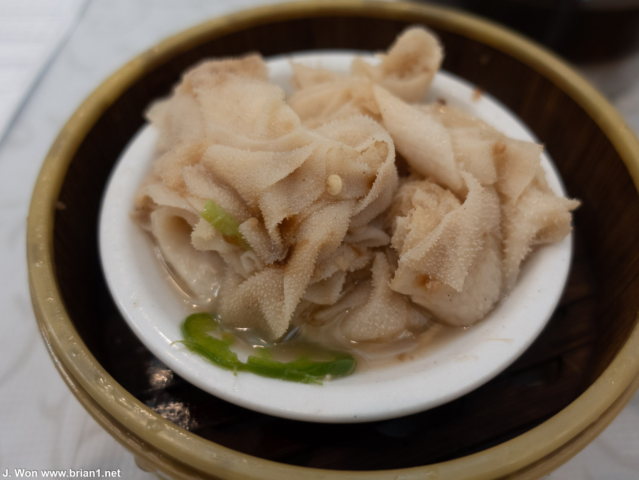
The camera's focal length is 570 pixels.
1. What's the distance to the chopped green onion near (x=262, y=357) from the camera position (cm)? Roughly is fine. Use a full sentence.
The z-distance from the camera to the chopped green onion near (x=262, y=357) is 15cm.
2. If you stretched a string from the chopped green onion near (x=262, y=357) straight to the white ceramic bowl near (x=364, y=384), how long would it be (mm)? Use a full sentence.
The estimated distance from the white ceramic bowl near (x=364, y=384) to the chopped green onion near (x=262, y=357) is 30mm.
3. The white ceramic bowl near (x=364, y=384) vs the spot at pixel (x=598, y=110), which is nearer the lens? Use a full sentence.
Depth-wise, of the white ceramic bowl near (x=364, y=384) and the spot at pixel (x=598, y=110), the nearer is the white ceramic bowl near (x=364, y=384).
